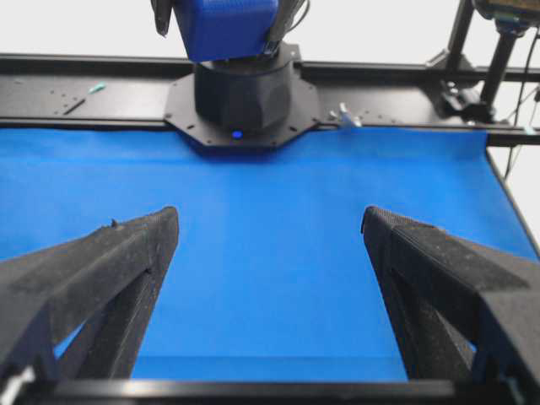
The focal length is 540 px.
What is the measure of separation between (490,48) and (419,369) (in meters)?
0.89

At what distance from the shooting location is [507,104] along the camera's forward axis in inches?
30.62

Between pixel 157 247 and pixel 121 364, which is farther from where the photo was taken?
pixel 157 247

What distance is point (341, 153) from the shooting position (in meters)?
0.67

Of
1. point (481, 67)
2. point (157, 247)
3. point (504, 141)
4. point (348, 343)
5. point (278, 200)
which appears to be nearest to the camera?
point (157, 247)

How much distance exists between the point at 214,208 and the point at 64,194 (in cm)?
17.1

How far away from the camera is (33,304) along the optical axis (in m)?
0.09

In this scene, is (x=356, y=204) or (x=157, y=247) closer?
(x=157, y=247)

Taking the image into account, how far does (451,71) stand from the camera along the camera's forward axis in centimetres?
80.9

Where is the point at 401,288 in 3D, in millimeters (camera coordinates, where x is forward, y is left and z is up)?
(138, -36, -23)

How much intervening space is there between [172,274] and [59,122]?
0.28 metres

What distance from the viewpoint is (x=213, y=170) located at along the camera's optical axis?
0.64m

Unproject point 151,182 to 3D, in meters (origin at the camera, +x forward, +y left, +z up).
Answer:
(0.621, 0.127, 0.019)

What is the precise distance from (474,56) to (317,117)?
13.57 inches

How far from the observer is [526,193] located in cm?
62.8

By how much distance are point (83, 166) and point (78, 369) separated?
0.55m

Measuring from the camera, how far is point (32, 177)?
2.038 feet

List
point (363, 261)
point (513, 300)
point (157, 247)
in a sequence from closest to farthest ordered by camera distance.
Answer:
point (513, 300), point (157, 247), point (363, 261)

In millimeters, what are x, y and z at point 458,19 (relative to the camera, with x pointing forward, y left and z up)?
(770, -284, 258)

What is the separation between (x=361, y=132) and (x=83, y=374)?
58.8 cm

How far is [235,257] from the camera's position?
543 millimetres

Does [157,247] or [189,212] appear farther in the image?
[189,212]

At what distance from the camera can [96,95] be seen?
0.76 meters
